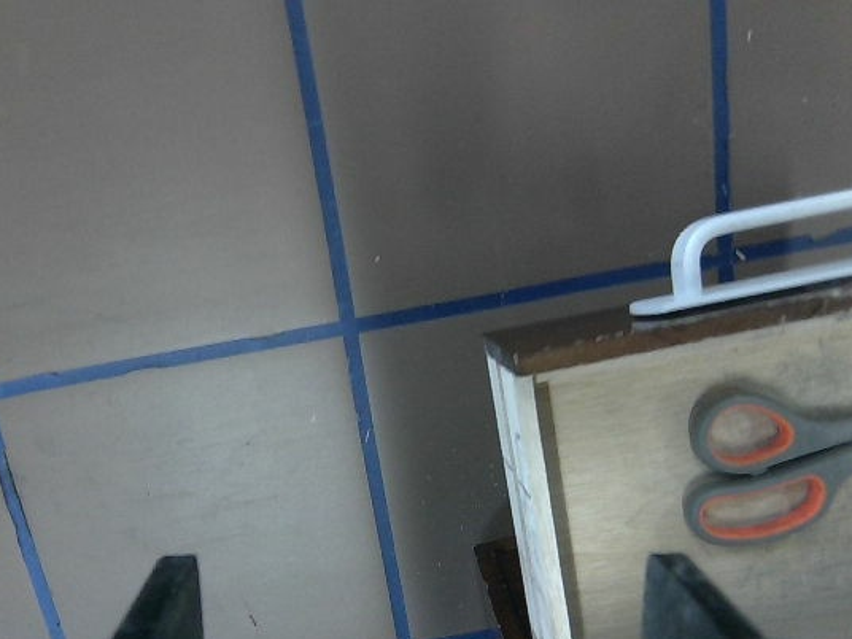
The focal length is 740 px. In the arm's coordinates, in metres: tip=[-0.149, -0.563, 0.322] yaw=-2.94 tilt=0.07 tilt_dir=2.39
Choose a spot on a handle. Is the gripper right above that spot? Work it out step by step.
Handle: pixel (728, 509)
Going straight down, the gripper lands at: (375, 308)
Gap right in the picture ≈ 0.171 m
Gap up in the picture ≈ -0.086 m
Picture right, in the arm's axes = (cos(yaw), sin(yaw)) = (cos(-2.94), sin(-2.94)) = (-0.980, -0.200)
Picture up, in the arm's axes = (-sin(yaw), cos(yaw)) = (0.200, -0.980)
Move = gap right · picture right + gap up · picture up = 0.171 · (-0.980, -0.200) + (-0.086) · (0.200, -0.980) = (-0.185, 0.050) m
New position = tip + move = (-0.149, -0.563) + (-0.185, 0.050) = (-0.334, -0.513) m
Distance to move = √((-0.185)² + 0.050²) = 0.192 m
Lined up (within 0.02 m)? 0.192 ≥ 0.02, so no
